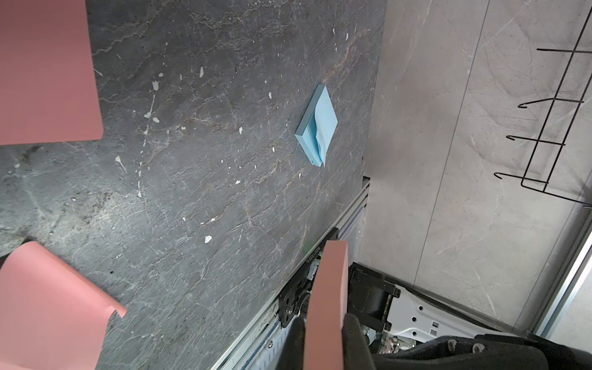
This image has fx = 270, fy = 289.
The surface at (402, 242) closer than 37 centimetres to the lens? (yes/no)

no

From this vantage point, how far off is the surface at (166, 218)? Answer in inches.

Depth: 8.4 inches.

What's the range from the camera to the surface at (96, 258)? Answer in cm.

Close to 18.0 centimetres.

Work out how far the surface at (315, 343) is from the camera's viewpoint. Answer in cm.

Looks like 7.1 centimetres.

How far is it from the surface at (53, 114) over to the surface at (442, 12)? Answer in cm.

I'd say 62.6 centimetres.

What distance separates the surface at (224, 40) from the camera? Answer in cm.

Its depth is about 21.4 centimetres.

